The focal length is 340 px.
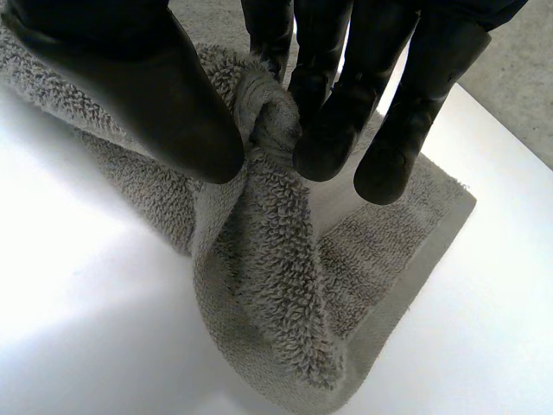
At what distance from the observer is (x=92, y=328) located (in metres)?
0.136

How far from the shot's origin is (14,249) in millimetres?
141

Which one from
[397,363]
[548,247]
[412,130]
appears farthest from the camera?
[548,247]

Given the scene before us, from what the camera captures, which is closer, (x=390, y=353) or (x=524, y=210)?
(x=390, y=353)

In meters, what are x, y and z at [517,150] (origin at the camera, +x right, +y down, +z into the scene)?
(0.357, -0.080, 0.494)

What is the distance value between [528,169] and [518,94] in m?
0.140

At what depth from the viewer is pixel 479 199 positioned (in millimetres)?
343

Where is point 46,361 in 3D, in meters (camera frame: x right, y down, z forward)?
(-0.084, 0.058, 0.124)

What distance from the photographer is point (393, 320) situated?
0.661 feet

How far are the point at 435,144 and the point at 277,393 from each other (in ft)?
1.089

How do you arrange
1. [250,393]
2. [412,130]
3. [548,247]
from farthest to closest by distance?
1. [548,247]
2. [250,393]
3. [412,130]

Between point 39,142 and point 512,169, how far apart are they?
0.507m

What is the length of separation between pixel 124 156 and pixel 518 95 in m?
0.590

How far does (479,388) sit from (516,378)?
1.47 inches

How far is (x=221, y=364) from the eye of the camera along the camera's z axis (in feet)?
0.484

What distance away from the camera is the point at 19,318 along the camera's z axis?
128 millimetres

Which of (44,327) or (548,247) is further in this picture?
(548,247)

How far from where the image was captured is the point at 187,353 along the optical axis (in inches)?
5.70

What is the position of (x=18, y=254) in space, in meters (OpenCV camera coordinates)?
(-0.107, 0.021, 0.141)

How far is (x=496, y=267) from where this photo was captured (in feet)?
0.919

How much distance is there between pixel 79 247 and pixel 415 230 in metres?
0.222

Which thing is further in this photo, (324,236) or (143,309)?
(324,236)

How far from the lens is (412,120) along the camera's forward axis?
11.6 centimetres
